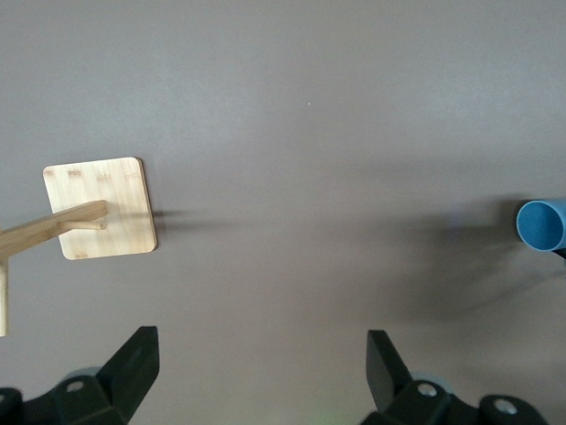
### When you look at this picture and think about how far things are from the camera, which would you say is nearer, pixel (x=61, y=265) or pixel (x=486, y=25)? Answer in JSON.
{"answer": "pixel (x=486, y=25)"}

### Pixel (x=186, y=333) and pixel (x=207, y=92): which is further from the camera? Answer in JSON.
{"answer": "pixel (x=186, y=333)"}

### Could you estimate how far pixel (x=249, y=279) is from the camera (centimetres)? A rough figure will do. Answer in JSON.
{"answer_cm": 62}

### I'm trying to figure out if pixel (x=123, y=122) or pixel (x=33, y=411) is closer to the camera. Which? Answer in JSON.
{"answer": "pixel (x=33, y=411)"}

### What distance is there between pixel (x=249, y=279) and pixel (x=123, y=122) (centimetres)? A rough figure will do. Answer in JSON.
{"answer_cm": 33}

